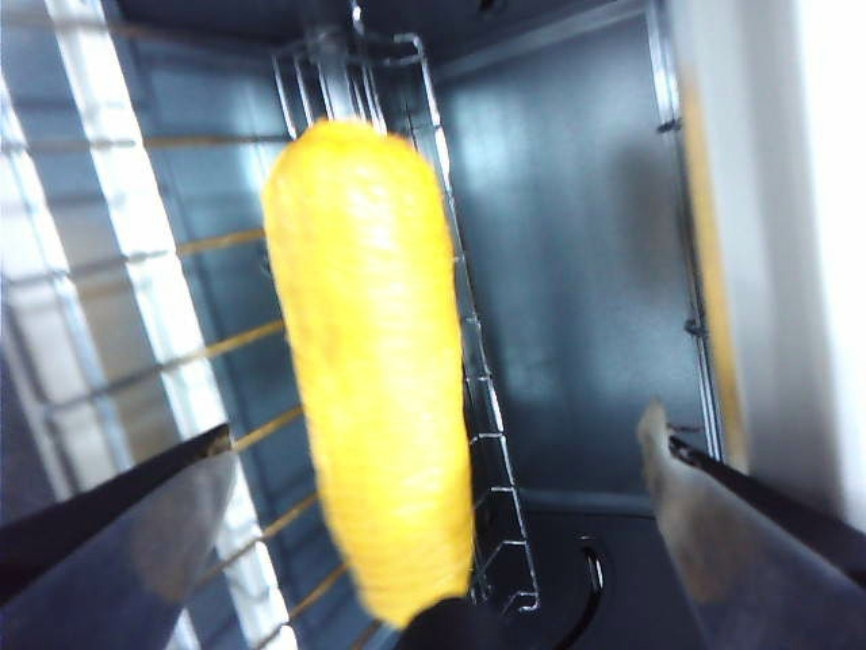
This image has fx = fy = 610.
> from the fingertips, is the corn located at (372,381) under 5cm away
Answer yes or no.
Yes.
